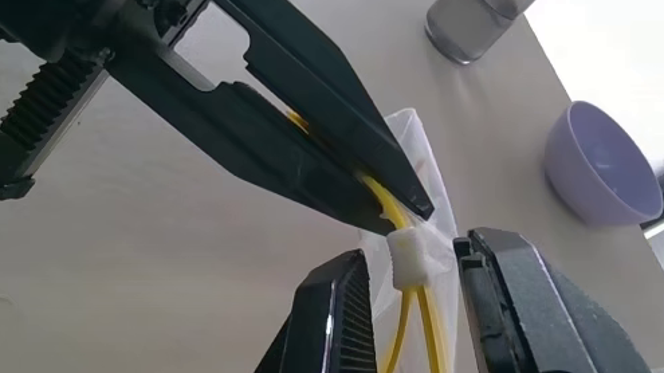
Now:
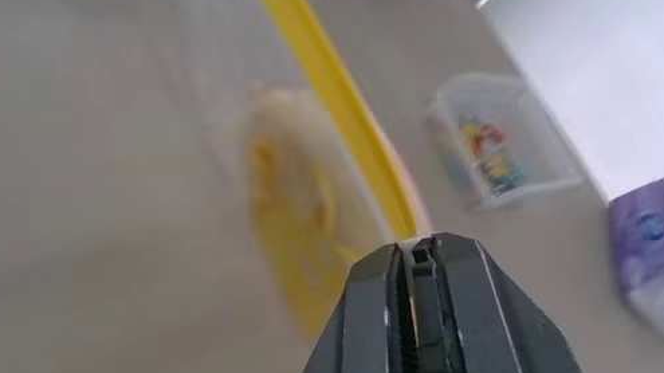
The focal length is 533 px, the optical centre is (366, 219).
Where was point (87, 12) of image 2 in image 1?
hidden
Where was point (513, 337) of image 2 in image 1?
on the gripper
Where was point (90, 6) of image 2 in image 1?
hidden
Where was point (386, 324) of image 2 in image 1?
on the gripper
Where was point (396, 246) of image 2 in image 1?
on the gripper
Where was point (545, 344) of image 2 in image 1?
on the gripper
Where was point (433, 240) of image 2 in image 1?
on the gripper
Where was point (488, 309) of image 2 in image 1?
on the gripper
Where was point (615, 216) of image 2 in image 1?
out of view
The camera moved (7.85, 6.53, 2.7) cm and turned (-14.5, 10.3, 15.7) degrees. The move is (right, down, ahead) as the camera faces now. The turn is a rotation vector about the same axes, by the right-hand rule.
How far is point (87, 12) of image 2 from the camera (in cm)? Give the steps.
In image 1: hidden, so can't triangulate
Depth ≈ 26.8 cm
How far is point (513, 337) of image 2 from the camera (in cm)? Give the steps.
In image 1: it moves with the camera, so can't triangulate
Depth ≈ 6.6 cm
